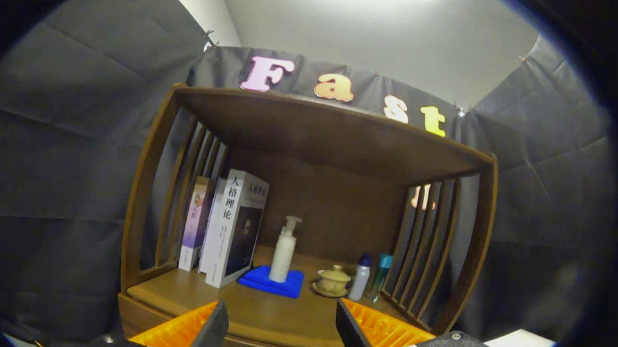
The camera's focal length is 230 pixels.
Q: In this picture, how far from the camera is the lidded cup at 332,280?
A. 43.9 centimeters B. 71.1 centimeters
A: A. 43.9 centimeters
Q: Which is the more distant of the spot at pixel 299,56 and the tabletop at 274,316?
A. the tabletop at 274,316 B. the spot at pixel 299,56
A: B. the spot at pixel 299,56
Q: So how far away from us is the pump bottle at 285,249 in this picture?
A. 192.9 centimeters B. 47.2 centimeters C. 120.7 centimeters D. 75.5 centimeters
A: B. 47.2 centimeters
Q: For this image, is the spot at pixel 290,292 less than 61 centimeters away from the camera?
A. Yes B. No
A: A. Yes
Q: Range to the spot at pixel 214,134?
A. 107.8 centimeters B. 49.2 centimeters
A: B. 49.2 centimeters
Q: What distance separates the spot at pixel 471,162 from the camera?
A. 11.3 centimeters B. 33.7 centimeters C. 19.5 centimeters
A: B. 33.7 centimeters
